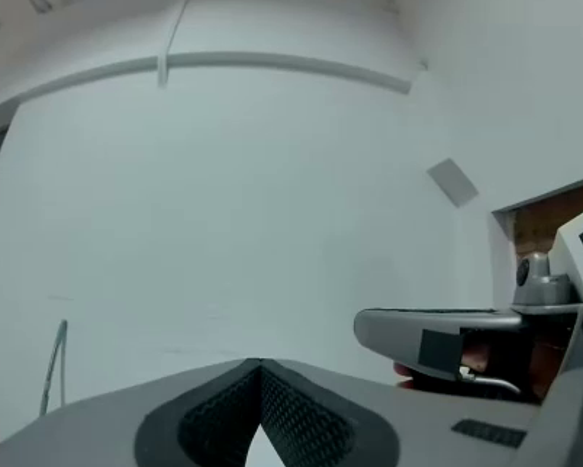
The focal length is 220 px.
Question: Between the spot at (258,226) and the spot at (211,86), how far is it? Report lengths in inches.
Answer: 26.6 inches.

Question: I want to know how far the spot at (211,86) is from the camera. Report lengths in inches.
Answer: 32.6 inches.

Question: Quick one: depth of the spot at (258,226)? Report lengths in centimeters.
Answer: 73.8 centimeters.

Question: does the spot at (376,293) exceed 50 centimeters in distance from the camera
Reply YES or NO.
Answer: YES.

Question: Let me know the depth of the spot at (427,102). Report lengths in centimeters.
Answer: 100.7 centimeters.

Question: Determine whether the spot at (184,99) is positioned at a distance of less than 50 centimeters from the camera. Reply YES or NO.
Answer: NO.

